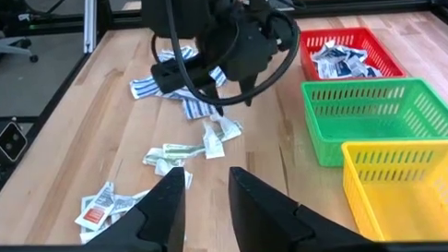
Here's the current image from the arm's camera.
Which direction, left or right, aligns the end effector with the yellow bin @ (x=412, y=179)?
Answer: right
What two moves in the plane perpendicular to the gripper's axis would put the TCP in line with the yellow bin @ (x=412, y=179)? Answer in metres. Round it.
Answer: 0.24 to the right, 0.11 down
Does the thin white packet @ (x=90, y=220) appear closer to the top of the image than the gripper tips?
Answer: no
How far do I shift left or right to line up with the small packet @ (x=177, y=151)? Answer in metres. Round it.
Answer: 0.02 to the left
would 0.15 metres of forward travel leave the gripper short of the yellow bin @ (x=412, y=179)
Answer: yes
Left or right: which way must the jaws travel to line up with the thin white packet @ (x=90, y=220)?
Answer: left
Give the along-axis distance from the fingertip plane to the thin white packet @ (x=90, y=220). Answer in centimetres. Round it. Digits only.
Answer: 18
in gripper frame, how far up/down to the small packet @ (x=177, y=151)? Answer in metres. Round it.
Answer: 0.11 down
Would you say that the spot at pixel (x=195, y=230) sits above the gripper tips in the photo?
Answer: no
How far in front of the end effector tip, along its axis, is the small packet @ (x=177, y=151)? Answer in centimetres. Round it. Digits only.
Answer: 27
